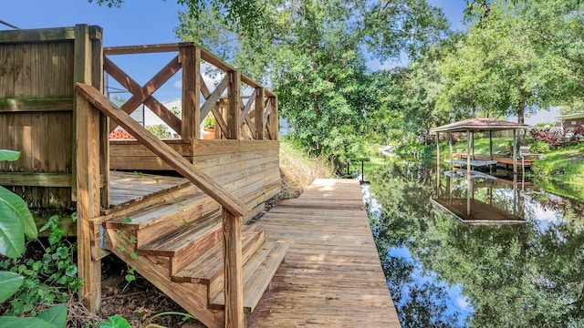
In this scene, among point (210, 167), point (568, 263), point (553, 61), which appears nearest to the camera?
point (210, 167)

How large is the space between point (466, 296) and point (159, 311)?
3601 millimetres

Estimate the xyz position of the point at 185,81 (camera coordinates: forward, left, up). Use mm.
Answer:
(3285, 1043, 810)

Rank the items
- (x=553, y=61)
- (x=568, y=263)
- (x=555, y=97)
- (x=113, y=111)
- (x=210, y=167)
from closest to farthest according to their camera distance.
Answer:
(x=113, y=111), (x=210, y=167), (x=568, y=263), (x=553, y=61), (x=555, y=97)

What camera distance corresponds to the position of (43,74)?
2.12 metres

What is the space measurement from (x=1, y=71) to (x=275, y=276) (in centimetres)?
255

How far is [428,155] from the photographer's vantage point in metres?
26.8

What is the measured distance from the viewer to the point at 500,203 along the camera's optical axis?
8.98 metres

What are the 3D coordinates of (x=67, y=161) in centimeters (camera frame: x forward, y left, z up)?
(212, 142, 1)

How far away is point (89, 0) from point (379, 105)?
9.39 m

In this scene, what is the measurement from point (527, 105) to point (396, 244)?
16141mm

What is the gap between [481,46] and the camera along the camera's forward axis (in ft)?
48.4

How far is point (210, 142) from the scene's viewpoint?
12.2 feet

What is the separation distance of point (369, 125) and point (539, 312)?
29.9ft

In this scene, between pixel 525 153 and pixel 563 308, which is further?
pixel 525 153

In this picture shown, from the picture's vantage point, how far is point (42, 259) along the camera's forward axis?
2.13 metres

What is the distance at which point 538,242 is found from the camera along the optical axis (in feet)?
19.0

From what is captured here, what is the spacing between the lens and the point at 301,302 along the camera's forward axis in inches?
104

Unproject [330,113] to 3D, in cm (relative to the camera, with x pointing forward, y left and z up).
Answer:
(1164, -135, 176)

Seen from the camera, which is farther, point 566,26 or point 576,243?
point 566,26

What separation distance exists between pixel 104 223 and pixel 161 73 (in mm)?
1709

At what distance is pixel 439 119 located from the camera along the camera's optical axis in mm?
26656

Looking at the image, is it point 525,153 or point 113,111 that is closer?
point 113,111
